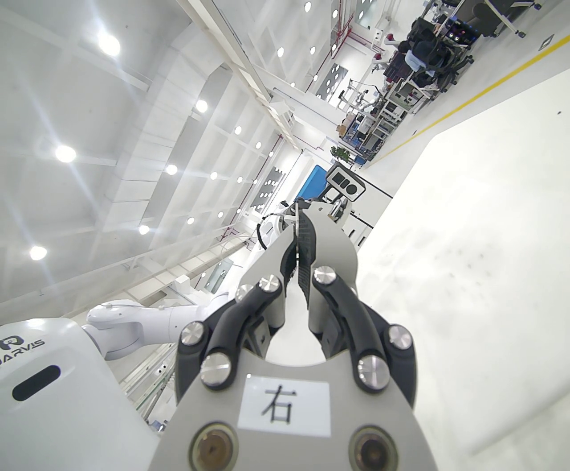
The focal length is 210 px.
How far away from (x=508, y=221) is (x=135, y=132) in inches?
138.30

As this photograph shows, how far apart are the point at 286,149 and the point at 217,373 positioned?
635.3 centimetres

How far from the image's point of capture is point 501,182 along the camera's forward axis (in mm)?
247

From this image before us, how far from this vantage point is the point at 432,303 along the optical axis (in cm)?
25.1

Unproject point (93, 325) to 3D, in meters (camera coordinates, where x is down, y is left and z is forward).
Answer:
(0.242, 0.467, 0.473)

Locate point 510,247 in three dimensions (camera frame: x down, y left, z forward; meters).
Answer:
(0.022, -0.209, 0.191)

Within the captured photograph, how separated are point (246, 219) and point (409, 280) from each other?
234.68 inches

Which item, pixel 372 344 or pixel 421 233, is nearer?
pixel 372 344

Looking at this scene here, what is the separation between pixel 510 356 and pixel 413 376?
0.160 m

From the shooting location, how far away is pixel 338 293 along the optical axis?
80 millimetres

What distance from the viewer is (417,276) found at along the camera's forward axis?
309 millimetres

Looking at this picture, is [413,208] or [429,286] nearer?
[429,286]

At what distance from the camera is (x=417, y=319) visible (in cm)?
26.1

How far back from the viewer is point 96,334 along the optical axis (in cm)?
45.5

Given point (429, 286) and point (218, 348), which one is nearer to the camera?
point (218, 348)

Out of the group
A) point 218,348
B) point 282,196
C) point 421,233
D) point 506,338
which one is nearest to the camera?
point 218,348

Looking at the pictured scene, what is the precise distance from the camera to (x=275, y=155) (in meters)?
6.040

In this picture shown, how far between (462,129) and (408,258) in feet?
1.006

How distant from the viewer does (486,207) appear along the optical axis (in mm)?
250

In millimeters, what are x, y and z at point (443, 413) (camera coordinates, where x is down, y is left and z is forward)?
(159, -130, 166)

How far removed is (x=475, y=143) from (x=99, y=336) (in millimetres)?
856

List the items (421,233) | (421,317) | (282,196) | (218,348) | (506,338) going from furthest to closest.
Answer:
(282,196) → (421,233) → (421,317) → (506,338) → (218,348)

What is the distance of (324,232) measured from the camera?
10.4cm
